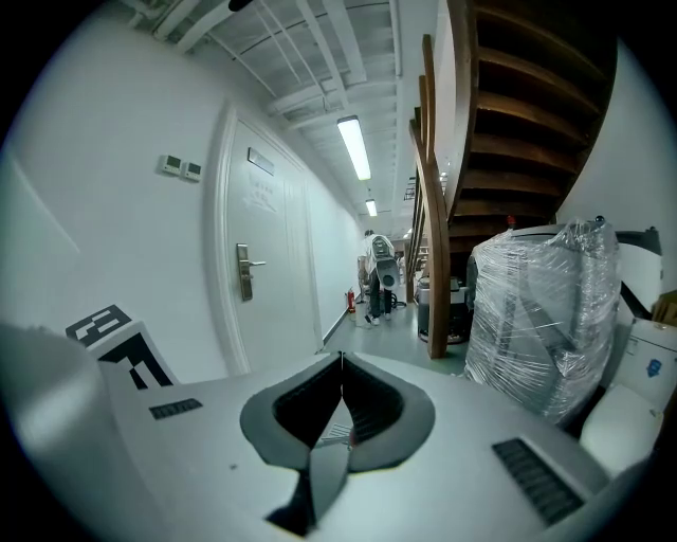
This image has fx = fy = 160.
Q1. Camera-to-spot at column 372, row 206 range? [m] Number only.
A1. 4.03

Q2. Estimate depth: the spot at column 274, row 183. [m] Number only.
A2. 1.31

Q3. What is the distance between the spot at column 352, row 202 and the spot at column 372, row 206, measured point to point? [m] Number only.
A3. 0.84

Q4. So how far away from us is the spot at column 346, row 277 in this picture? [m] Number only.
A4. 3.62

